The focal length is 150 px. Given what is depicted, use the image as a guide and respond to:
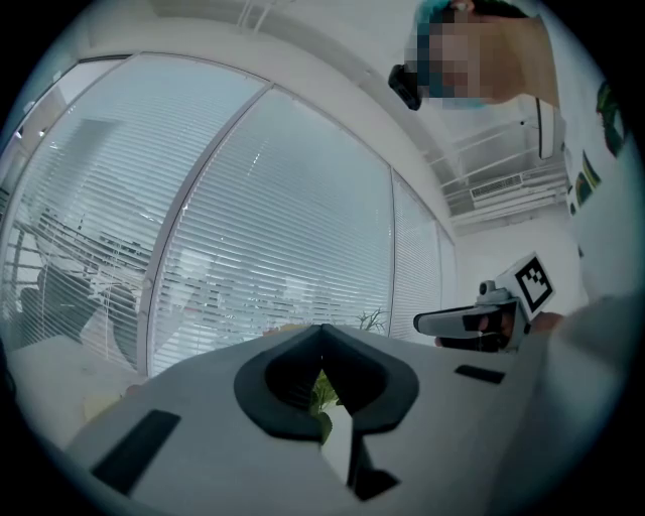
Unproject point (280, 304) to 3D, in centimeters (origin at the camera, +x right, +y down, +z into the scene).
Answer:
(-15.2, 17.9, 52.6)

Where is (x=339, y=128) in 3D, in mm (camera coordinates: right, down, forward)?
(117, -896, 881)

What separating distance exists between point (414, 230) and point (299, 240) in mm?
1125

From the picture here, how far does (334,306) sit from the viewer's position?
649 millimetres

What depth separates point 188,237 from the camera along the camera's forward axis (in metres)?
0.38

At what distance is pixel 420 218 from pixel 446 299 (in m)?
1.21

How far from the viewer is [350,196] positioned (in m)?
0.81

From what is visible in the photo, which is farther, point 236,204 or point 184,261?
point 236,204

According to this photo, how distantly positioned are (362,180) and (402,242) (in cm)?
53.4

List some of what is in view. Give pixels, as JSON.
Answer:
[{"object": "leaves", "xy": [320, 392]}]

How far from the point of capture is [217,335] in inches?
15.50

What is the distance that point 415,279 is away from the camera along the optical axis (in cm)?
111.3

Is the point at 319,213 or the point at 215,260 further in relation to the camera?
the point at 319,213

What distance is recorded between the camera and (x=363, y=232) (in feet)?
2.70

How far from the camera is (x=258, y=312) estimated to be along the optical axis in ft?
1.57

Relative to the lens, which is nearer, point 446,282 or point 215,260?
point 215,260

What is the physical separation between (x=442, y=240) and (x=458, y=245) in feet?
4.00

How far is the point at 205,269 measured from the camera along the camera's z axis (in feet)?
1.33
